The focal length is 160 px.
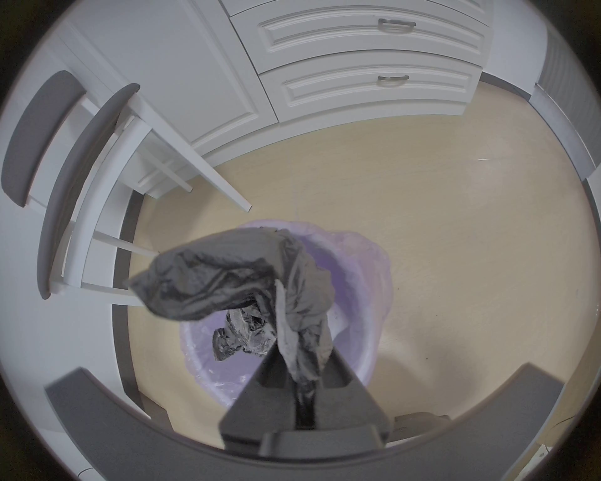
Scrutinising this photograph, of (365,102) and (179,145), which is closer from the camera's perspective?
(179,145)

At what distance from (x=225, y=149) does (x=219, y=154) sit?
39mm

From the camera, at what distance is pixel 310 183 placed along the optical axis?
0.48 metres

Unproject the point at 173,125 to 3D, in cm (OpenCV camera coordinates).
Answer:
(-43.0, -39.2, 38.4)

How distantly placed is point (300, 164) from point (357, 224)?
0.28 meters

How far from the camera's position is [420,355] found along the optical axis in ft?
0.88

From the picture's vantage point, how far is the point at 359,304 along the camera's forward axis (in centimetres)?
13.6

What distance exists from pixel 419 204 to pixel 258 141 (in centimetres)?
58.8

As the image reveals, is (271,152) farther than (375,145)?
Yes

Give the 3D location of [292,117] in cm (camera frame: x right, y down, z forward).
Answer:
(-2.6, -41.8, 47.1)

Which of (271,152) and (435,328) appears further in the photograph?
(271,152)

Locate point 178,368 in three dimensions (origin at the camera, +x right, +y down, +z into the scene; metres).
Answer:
(-0.440, 0.459, 0.401)

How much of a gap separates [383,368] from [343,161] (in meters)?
0.57

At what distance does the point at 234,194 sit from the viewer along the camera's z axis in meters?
0.42

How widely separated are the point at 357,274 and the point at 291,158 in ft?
1.65

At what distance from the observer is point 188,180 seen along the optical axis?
662 mm

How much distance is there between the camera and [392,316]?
1.040 ft

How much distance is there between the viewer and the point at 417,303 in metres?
0.31

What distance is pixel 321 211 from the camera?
1.446 feet

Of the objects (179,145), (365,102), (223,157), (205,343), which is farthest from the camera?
(223,157)

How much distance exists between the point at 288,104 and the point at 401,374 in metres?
0.80

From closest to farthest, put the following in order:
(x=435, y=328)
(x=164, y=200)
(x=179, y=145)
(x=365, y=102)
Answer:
1. (x=179, y=145)
2. (x=435, y=328)
3. (x=365, y=102)
4. (x=164, y=200)

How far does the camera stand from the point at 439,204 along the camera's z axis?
1.164ft
